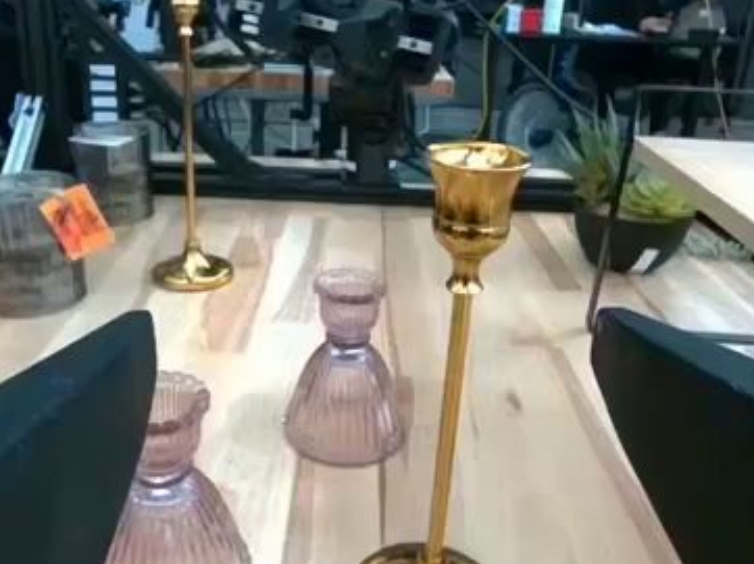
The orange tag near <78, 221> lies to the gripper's left.
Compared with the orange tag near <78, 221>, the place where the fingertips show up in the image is lower.
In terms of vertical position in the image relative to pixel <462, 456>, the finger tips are further up.
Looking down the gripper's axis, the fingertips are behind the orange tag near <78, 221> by 14 in.
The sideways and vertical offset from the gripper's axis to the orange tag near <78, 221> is 8 in left and 4 in down.
